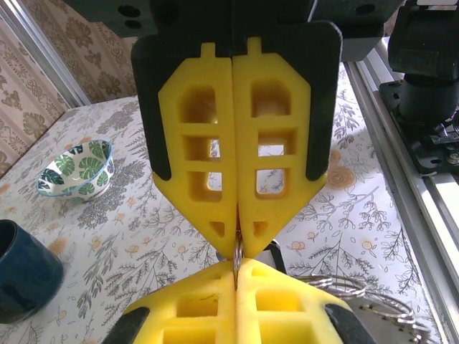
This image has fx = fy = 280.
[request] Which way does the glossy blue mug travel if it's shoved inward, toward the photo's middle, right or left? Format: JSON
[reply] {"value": "right"}
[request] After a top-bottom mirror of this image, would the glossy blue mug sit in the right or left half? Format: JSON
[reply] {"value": "left"}
